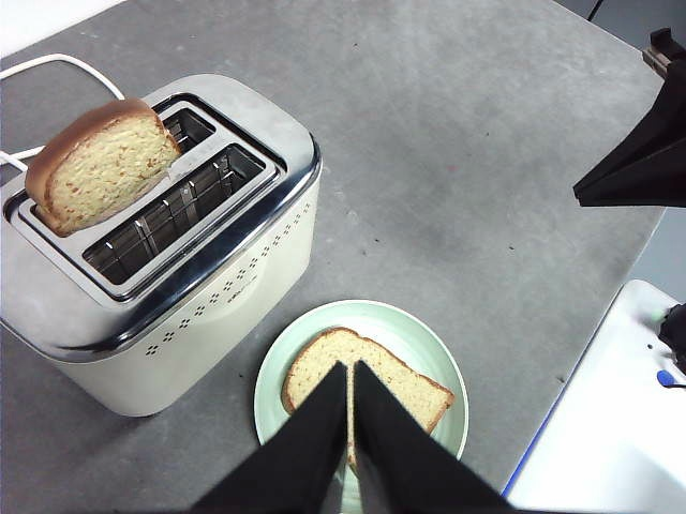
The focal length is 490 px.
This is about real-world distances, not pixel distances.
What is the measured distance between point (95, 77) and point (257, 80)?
210 mm

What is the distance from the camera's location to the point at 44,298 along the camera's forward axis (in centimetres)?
30.4

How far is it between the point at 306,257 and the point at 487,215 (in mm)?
256

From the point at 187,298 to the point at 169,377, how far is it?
10.1 centimetres

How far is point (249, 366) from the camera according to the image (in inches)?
19.20

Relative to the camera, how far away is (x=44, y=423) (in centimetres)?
43.5

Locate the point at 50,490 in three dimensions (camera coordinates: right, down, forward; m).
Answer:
(-0.253, 0.197, 0.409)

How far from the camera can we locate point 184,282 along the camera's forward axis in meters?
0.322

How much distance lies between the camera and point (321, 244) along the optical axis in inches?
22.35

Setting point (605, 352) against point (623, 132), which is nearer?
point (605, 352)

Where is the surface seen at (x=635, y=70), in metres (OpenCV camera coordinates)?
(0.480, -0.318, 0.827)

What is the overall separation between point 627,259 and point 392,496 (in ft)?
2.123

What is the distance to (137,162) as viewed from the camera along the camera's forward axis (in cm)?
36.1

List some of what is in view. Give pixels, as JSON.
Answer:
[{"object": "white cord", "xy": [61, 58]}]

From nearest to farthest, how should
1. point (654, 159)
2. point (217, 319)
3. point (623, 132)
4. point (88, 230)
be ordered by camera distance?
1. point (654, 159)
2. point (88, 230)
3. point (217, 319)
4. point (623, 132)

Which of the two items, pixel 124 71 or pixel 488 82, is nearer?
pixel 124 71

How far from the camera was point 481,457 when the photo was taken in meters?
0.471

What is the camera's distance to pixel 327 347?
471mm
